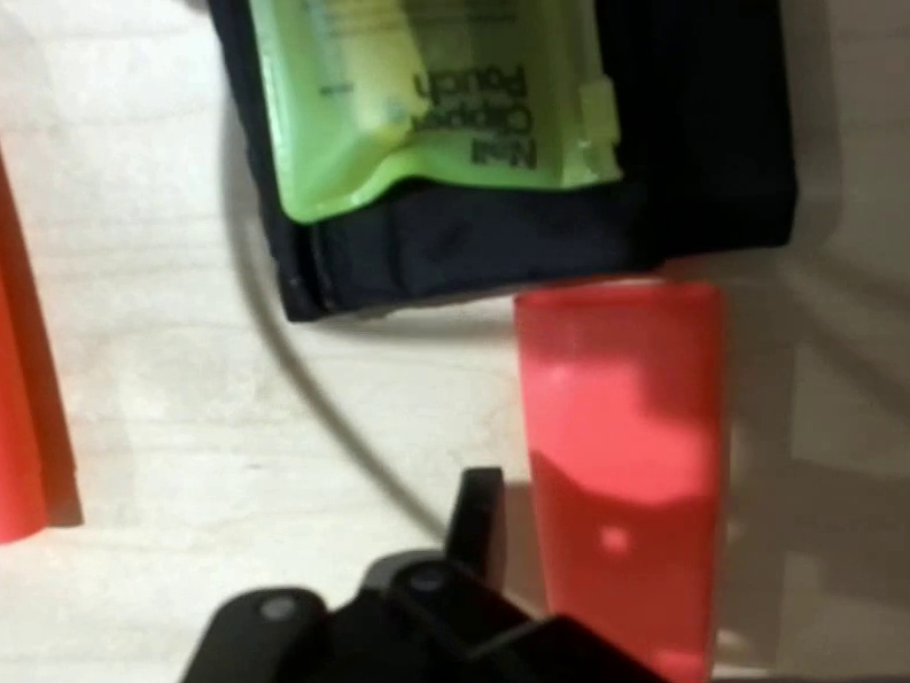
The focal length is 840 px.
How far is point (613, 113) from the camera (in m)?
0.152
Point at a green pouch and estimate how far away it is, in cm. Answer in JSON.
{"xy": [443, 90], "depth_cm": 14.2}
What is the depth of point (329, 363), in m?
0.188
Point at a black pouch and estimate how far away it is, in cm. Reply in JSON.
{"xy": [443, 242], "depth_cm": 15.6}
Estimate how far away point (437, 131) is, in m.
0.144
